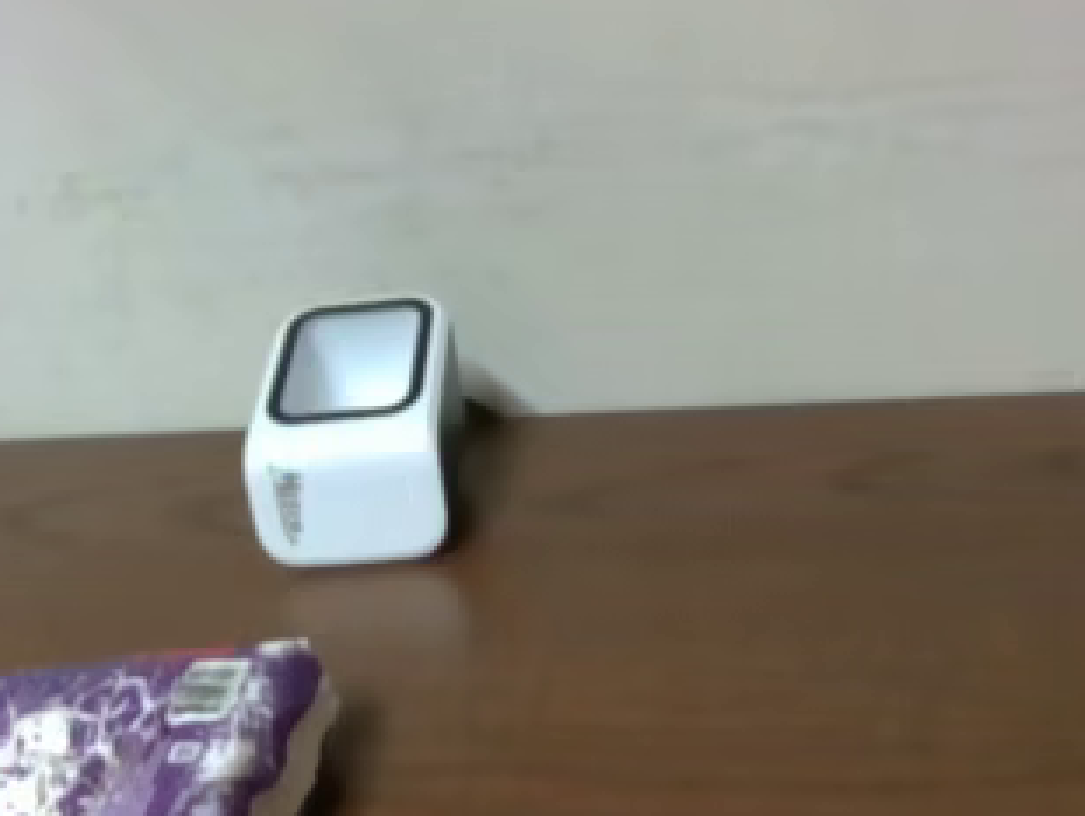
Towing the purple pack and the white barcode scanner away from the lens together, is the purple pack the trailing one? yes
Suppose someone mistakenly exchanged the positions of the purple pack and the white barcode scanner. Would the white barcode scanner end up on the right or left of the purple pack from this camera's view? left
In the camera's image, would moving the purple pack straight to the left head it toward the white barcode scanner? no
